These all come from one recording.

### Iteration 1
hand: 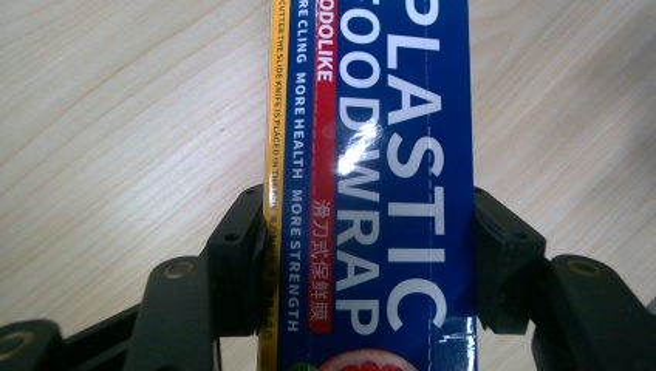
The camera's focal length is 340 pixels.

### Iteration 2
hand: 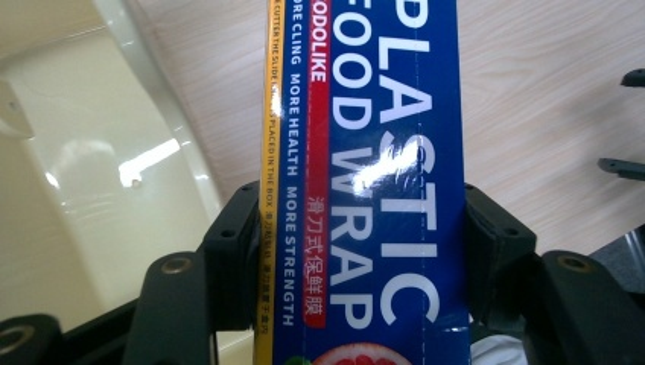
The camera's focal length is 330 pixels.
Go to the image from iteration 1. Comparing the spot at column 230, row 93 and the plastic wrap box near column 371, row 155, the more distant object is the spot at column 230, row 93.
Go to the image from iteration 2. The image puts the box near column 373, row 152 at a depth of 0.088m.
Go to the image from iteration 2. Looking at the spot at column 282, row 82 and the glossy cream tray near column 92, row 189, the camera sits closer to the spot at column 282, row 82.
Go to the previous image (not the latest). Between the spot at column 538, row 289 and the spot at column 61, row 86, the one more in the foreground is the spot at column 538, row 289.
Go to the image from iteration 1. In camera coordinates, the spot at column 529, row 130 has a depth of 0.239m.
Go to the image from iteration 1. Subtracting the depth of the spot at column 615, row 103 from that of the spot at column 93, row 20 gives -0.067m.
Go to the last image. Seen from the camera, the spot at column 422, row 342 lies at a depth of 0.080m.
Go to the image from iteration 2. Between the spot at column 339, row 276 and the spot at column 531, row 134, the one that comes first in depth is the spot at column 339, row 276.
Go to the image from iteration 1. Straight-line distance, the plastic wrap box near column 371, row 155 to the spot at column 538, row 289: 0.048m.
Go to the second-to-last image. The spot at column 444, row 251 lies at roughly 0.084m from the camera.
